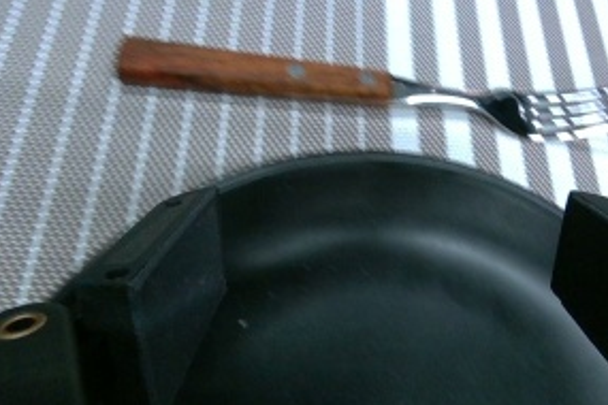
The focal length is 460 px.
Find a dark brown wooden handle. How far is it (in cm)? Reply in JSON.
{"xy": [161, 65], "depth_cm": 16.0}
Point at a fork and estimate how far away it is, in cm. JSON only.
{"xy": [587, 111], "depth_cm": 20.7}
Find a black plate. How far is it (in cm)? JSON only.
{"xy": [395, 346], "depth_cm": 14.3}
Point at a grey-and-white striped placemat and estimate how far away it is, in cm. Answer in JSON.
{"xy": [60, 150], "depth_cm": 15.0}
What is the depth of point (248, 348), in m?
0.119
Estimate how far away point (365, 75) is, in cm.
17.7
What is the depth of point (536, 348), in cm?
15.0
